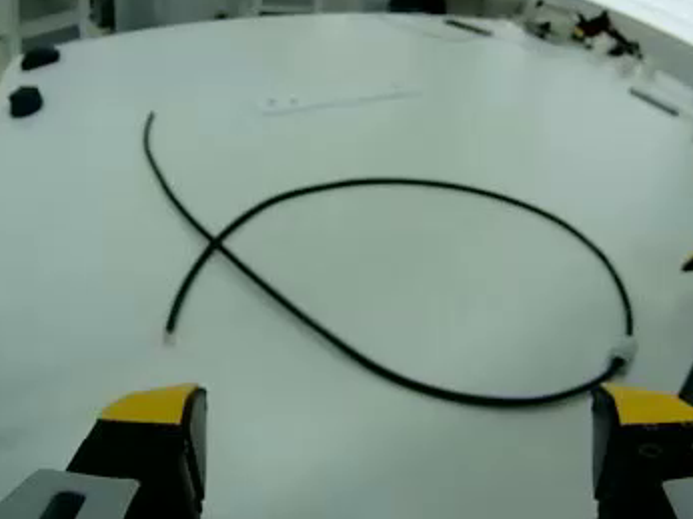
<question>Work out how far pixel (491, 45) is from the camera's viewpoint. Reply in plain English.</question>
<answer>Looks like 1.096 m.</answer>
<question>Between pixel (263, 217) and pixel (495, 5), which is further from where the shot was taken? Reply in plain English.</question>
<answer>That's pixel (495, 5).</answer>
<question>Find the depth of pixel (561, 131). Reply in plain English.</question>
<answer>Around 0.642 m.</answer>
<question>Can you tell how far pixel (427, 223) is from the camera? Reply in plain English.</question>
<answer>It's about 0.412 m away.</answer>
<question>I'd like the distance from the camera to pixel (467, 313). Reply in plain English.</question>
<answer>It's 0.330 m away.</answer>
